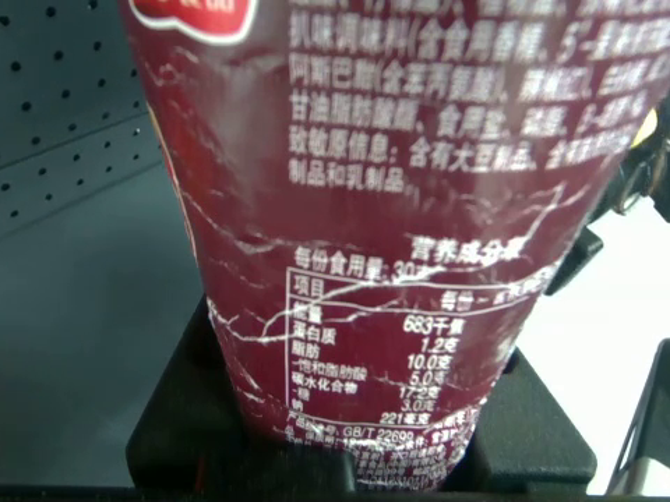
What's farther from the viewpoint: point [50, 21] or point [656, 407]?
Answer: Point [656, 407].
Given 40 cm, is point [101, 400] nearer the camera than that?
Answer: Yes.
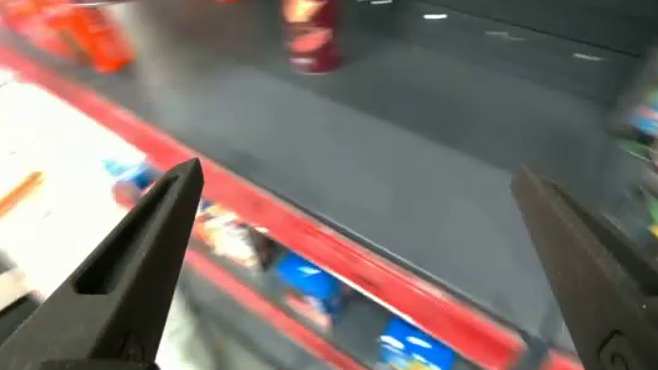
What's farther from the viewpoint: point [96, 42] or point [241, 232]?
Answer: Point [241, 232].
Given 61 cm, is point [642, 136] nearer the camera than that?
Answer: Yes.
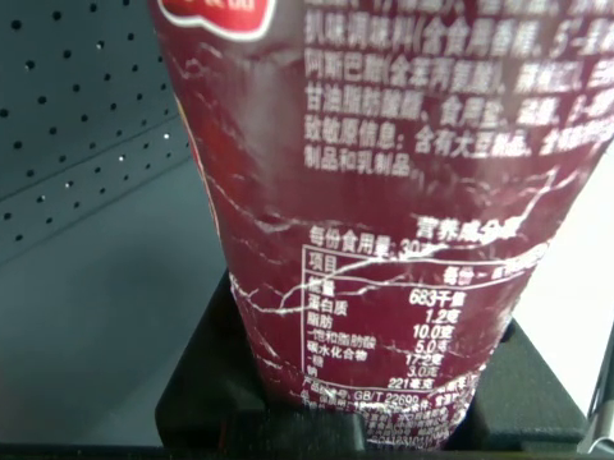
What's farther from the viewpoint: point [24, 270] or point [601, 413]?
Answer: Point [601, 413].
Given 10 cm, is point [385, 233] nearer the camera than that?
Answer: Yes.
